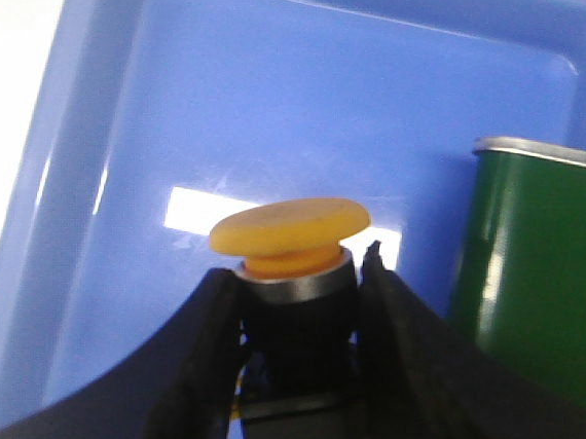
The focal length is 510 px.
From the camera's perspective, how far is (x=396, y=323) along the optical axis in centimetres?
8.6

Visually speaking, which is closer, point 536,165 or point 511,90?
point 536,165

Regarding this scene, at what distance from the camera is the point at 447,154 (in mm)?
238

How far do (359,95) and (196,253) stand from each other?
0.354 feet

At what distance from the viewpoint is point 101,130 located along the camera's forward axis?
23.3 centimetres

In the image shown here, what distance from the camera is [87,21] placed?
0.211 metres

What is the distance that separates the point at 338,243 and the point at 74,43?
0.161 metres

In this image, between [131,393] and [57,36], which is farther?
[57,36]

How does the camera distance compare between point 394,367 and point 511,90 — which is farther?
point 511,90

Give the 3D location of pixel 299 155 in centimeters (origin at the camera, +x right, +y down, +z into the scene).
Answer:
(0.3, -3.0, 24.0)

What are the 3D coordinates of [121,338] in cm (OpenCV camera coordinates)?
(-8.0, 5.5, 24.3)

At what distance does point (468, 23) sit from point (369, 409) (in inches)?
7.41

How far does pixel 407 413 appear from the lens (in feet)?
0.247

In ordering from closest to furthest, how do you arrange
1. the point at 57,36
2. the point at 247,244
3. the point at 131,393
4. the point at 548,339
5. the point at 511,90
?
the point at 131,393 < the point at 247,244 < the point at 548,339 < the point at 57,36 < the point at 511,90

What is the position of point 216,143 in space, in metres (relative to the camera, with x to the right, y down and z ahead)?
(-0.037, -0.036, 0.241)

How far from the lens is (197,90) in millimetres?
242

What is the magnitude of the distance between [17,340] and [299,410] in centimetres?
17.1

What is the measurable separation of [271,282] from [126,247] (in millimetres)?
157

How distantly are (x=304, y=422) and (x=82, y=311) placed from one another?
0.172 m

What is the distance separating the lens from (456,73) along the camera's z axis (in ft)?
0.779

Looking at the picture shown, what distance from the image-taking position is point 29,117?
0.795 feet

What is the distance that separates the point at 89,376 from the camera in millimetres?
243

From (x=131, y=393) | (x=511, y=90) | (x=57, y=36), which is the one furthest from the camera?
(x=511, y=90)
